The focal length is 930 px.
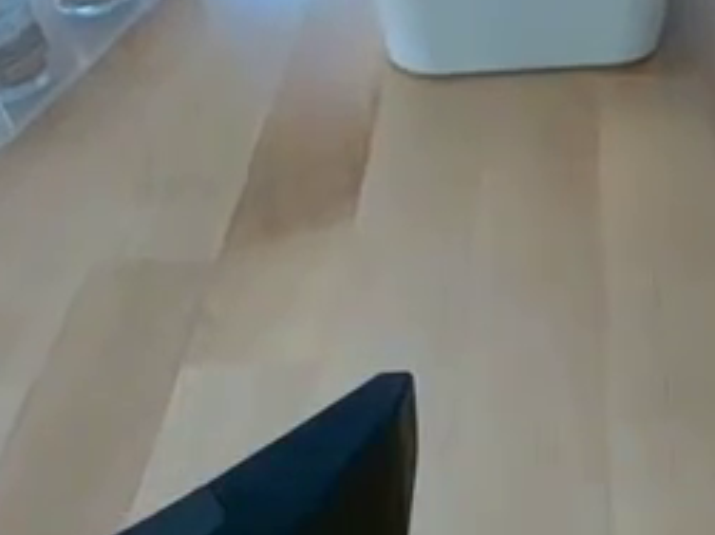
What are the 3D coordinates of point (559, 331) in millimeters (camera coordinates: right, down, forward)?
(67, 21, 299)

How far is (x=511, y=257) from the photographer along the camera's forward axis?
0.325 metres

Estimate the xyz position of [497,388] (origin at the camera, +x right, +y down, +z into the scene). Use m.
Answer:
(0.044, 0.038, 0.288)

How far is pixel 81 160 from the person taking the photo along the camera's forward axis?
409 millimetres

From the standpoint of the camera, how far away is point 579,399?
27.9 centimetres

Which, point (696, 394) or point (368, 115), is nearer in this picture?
point (696, 394)

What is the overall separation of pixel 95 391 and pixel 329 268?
0.282 ft

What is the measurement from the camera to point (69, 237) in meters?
0.375

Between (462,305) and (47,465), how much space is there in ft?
0.452

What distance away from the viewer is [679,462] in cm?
25.7

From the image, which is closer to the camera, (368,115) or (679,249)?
(679,249)

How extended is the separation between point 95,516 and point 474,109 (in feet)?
0.698

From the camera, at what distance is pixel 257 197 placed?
0.372 meters

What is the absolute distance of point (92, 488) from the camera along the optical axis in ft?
0.961

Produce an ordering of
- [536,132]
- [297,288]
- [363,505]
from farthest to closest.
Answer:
[536,132] > [297,288] > [363,505]

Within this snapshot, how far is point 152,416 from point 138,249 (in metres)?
0.080

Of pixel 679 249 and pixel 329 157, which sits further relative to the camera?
pixel 329 157

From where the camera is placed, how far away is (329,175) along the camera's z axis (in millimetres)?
374

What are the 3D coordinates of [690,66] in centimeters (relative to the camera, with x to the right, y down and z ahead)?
(14.5, -8.8, 38.4)

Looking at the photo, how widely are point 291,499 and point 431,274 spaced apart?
25.5 cm

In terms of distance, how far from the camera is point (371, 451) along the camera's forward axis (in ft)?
0.283

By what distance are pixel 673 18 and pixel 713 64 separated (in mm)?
40

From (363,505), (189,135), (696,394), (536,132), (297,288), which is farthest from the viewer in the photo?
(189,135)
